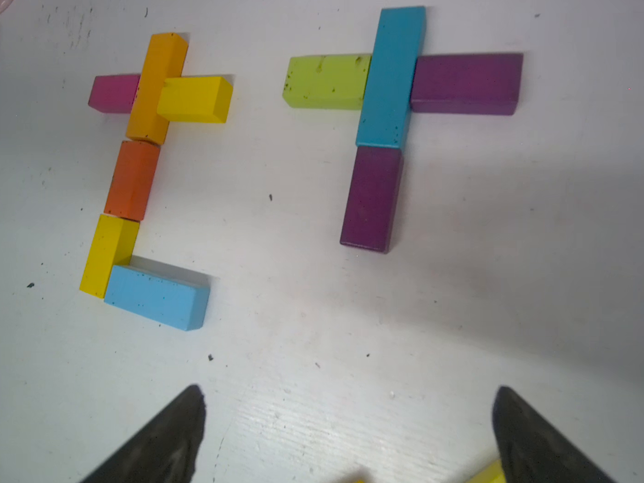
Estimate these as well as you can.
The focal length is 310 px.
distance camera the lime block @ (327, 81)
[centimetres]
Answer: It's roughly 20.8 centimetres from the lens.
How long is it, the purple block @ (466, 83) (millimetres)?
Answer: Maybe 58 millimetres.
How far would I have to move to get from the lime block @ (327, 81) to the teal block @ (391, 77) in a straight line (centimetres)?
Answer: 4.3 centimetres or so.
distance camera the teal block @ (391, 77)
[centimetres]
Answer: 19.6 centimetres or so.
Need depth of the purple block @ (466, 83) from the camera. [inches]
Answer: Approximately 7.1 inches.
